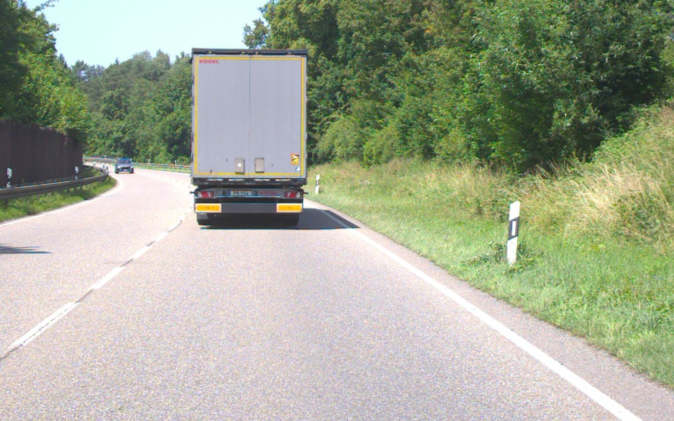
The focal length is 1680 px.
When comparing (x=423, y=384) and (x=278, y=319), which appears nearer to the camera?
(x=423, y=384)

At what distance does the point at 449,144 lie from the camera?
232ft

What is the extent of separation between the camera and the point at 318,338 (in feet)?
46.8

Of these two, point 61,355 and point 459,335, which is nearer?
point 61,355

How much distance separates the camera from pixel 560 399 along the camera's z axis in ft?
35.4

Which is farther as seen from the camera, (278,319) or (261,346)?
(278,319)

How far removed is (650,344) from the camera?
1269 centimetres

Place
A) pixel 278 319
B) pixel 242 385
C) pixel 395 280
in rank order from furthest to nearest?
pixel 395 280 → pixel 278 319 → pixel 242 385

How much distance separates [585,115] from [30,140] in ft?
94.7

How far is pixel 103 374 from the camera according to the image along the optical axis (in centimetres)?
1179

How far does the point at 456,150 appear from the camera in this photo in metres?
66.0

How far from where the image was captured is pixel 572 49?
41.3 metres

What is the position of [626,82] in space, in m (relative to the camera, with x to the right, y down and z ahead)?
(7.53, -3.32, 43.76)

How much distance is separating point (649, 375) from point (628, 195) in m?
18.1

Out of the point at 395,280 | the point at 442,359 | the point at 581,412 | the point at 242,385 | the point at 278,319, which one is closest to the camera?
the point at 581,412

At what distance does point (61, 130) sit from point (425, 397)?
68.8 m

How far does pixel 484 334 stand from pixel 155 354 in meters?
3.25

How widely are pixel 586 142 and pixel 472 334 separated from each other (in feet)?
92.6

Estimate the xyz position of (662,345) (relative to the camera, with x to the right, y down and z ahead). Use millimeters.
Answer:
(2427, 998, 12591)

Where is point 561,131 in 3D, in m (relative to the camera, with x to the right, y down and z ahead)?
(5.73, -2.00, 42.90)

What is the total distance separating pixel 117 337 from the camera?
14096 millimetres

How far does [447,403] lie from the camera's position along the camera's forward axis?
34.1 feet

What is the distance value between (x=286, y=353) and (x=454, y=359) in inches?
51.8
